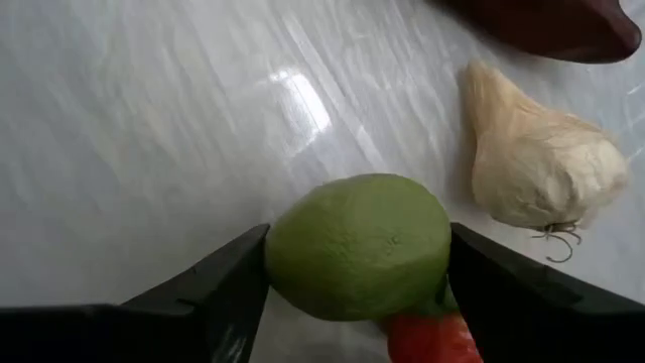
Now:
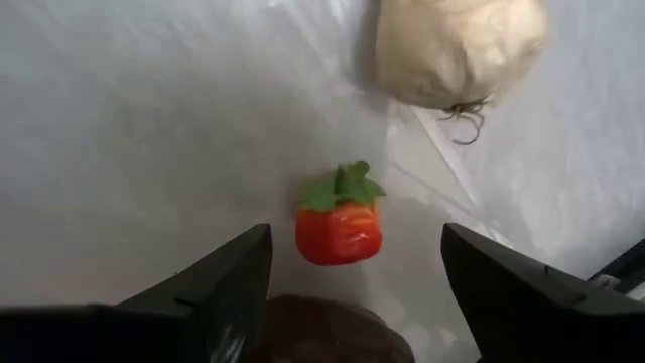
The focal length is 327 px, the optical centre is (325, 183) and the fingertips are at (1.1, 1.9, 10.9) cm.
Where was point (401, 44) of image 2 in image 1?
[510, 168]
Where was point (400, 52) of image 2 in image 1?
[509, 174]
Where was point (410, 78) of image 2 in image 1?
[517, 196]
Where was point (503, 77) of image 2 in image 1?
[596, 202]
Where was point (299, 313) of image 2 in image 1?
out of view
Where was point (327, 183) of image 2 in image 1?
[432, 291]
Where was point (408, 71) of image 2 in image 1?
[515, 190]
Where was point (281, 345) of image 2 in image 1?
out of view
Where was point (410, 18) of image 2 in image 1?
[517, 151]
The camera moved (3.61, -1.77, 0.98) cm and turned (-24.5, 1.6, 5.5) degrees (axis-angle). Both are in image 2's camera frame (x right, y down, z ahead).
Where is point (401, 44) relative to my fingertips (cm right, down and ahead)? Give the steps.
Same point in image 1: (510, 168)
Lens distortion: small
Without the rotation = (510, 168) rotated by (24.5, -1.6, -5.5) degrees = (512, -3)
Parallax in x = 512 - 401 = 111 px
Pixels from centre = 512 - 325 = 187 px
Depth = (focal length × move right - pixels from centre × move ahead) / parallax = (327 × 3.61 - 187 × 0.98) / 111 = (1180.47 - 183.26) / 111 = 997.21 / 111 = 9.0 cm
Right of the camera = (x - centre x) × depth / focal length = (401 - 325) × 9.0 / 327 = 2.1 cm
Down from the camera = (y - centre y) × depth / focal length = (44 - 183) × 9.0 / 327 = -3.8 cm
From the fingertips = (right, down, depth) - fingertips = (2.1, -3.8, 9.0) - (1.1, 1.9, 10.9) = (1.0, -5.7, -1.9) cm
Is that point where the fingertips would close? no
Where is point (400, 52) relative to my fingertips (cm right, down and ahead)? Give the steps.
Same point in image 1: (509, 174)
Lens distortion: small
Without the rotation = (509, 174) rotated by (24.5, -1.6, -5.5) degrees = (510, 4)
Parallax in x = 510 - 400 = 110 px
Pixels from centre = 510 - 325 = 185 px
Depth = (focal length × move right - pixels from centre × move ahead) / parallax = (327 × 3.61 - 185 × 0.98) / 110 = (1180.47 - 181.3) / 110 = 999.17 / 110 = 9.1 cm
Right of the camera = (x - centre x) × depth / focal length = (400 - 325) × 9.1 / 327 = 2.1 cm
Down from the camera = (y - centre y) × depth / focal length = (52 - 183) × 9.1 / 327 = -3.6 cm
From the fingertips = (right, down, depth) - fingertips = (2.1, -3.6, 9.1) - (1.1, 1.9, 10.9) = (1.0, -5.5, -1.8) cm
Is that point where the fingertips would close? no
